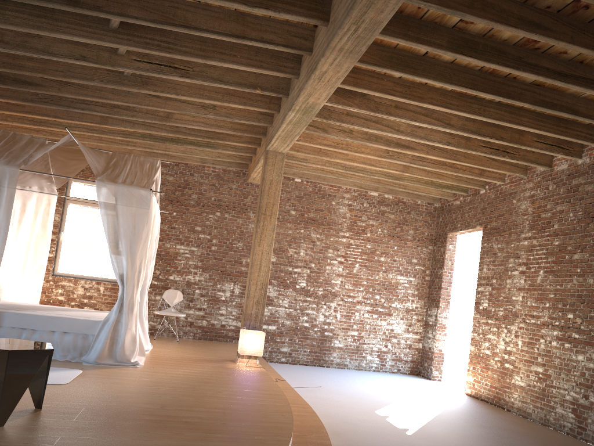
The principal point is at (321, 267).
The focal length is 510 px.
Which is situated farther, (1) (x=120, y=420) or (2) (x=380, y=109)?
(2) (x=380, y=109)

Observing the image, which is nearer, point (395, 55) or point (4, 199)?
point (395, 55)

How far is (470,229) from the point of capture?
31.7 feet

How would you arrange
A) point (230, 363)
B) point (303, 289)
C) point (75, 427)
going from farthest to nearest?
point (303, 289) → point (230, 363) → point (75, 427)

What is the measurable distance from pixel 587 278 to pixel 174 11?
576cm

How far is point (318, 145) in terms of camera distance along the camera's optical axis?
7934mm

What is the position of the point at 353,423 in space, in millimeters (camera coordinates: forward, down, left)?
(5822, 1777, -361)

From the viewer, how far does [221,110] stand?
698cm

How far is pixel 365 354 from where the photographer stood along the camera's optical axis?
34.7 feet

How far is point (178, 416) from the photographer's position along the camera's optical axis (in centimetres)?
403

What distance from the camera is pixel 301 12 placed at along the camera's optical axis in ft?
14.0

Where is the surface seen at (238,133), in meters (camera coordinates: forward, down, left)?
(7.65, -1.99, 1.27)

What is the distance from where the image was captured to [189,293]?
31.8 feet

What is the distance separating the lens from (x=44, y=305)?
23.4 ft

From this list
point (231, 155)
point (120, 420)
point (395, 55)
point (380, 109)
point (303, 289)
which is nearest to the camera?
point (120, 420)

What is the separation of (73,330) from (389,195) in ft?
22.5

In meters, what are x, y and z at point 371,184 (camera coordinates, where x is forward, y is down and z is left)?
(10.02, -1.62, -0.95)

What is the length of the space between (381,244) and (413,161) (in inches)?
106

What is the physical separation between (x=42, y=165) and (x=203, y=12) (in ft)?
12.4

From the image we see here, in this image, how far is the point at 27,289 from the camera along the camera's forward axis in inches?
293

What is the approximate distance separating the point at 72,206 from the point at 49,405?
6304mm

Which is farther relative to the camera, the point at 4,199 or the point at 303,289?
the point at 303,289

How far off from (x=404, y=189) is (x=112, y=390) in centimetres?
709
